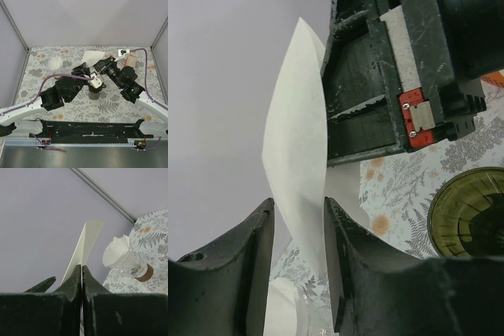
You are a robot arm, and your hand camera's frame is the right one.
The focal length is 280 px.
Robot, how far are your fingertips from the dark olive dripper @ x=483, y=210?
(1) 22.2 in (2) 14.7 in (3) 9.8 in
3

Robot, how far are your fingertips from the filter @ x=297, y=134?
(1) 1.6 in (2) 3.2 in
1

